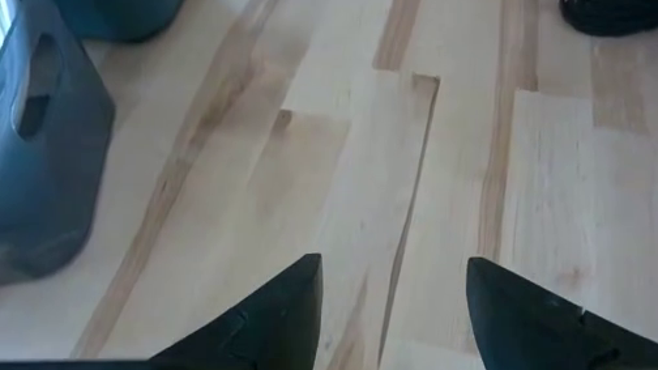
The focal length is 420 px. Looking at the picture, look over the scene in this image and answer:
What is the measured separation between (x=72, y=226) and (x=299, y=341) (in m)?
0.173

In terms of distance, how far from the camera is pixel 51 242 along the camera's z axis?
0.201 meters

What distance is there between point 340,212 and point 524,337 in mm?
141

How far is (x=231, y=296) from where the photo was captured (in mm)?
194

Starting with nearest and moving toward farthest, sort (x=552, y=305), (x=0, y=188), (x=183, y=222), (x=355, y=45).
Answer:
1. (x=552, y=305)
2. (x=0, y=188)
3. (x=183, y=222)
4. (x=355, y=45)

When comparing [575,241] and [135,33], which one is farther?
[135,33]

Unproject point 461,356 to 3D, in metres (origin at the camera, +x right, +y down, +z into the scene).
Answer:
(0.055, 0.071, 0.169)

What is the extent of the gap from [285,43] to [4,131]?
163mm

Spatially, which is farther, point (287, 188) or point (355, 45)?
point (355, 45)

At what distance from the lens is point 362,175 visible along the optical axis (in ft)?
0.724

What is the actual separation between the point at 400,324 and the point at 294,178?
0.092 m

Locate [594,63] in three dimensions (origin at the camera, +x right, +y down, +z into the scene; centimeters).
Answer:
(16.1, -7.4, 24.7)

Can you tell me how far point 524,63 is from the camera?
25.2 cm

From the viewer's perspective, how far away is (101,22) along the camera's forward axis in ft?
0.892

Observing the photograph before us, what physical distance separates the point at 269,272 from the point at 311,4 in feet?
0.641

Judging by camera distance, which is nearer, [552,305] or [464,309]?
[552,305]

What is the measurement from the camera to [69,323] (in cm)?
19.5

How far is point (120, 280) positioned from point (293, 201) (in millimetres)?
89

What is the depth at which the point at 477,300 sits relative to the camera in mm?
95

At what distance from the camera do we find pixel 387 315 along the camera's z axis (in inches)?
7.14

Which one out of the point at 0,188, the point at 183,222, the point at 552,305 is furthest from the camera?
the point at 183,222

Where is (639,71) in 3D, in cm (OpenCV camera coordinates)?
(18.5, -6.8, 24.0)

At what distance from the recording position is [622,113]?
0.740 feet
